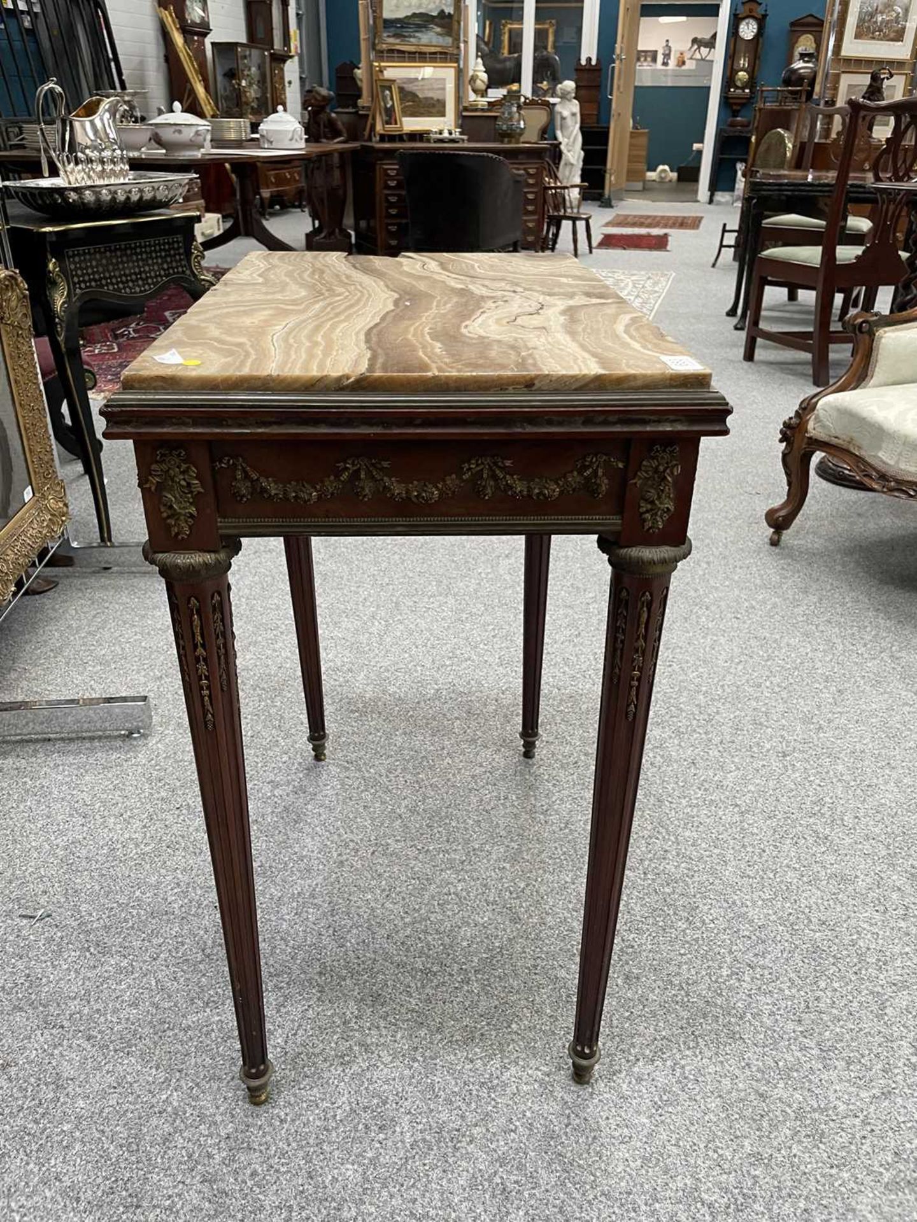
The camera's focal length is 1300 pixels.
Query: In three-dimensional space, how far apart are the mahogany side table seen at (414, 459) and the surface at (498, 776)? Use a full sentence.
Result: The estimated distance from the surface at (498, 776) to the mahogany side table seen at (414, 459) is 0.62 m.
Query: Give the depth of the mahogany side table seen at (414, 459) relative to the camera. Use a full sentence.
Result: The mahogany side table seen at (414, 459) appears at a camera distance of 1.37 m.
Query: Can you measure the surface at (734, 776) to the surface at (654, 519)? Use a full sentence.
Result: distance from the surface at (734, 776) to the surface at (654, 519) is roughly 0.60 m
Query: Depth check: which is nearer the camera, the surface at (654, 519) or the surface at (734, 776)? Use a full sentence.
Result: Between the surface at (654, 519) and the surface at (734, 776), the one more in the foreground is the surface at (654, 519).
